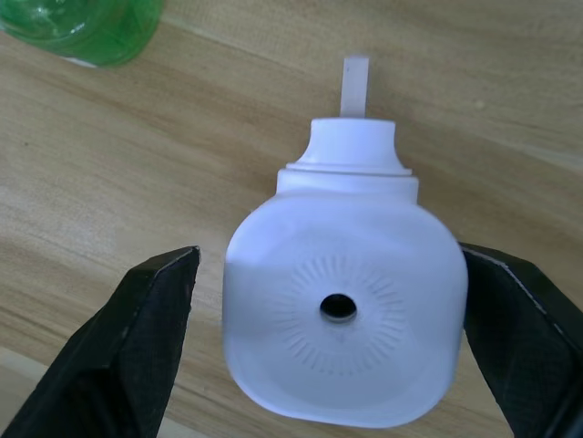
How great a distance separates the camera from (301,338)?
0.270 ft

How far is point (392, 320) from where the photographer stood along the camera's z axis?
80mm

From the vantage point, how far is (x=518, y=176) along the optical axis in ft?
0.366

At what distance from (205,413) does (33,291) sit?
0.084m

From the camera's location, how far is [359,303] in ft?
0.263

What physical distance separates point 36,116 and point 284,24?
0.094 metres

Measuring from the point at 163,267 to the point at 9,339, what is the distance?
0.118 m

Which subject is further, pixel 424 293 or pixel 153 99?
pixel 153 99

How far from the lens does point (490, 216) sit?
114 millimetres

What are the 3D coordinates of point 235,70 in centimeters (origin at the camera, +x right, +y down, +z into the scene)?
(-1.8, -4.8, 11.7)

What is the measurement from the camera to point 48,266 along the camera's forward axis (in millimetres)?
137

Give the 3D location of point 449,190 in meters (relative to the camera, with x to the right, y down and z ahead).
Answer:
(0.051, -0.008, 0.114)

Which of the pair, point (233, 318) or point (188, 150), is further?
point (188, 150)

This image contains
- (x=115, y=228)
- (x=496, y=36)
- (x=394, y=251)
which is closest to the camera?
(x=394, y=251)

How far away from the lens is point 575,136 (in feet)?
0.355

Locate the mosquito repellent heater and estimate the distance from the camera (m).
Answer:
(342, 321), 0.083 m

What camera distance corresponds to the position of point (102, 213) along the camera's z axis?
0.428ft

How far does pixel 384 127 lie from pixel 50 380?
8.3 centimetres
